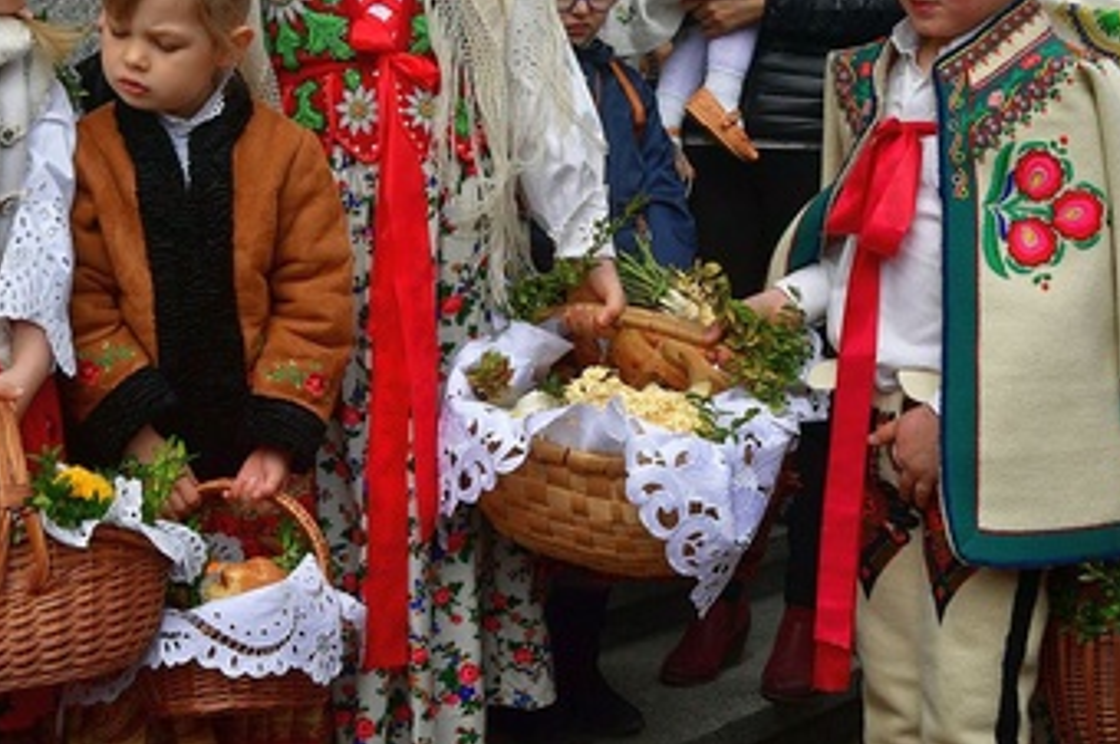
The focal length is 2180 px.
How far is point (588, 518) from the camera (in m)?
3.756
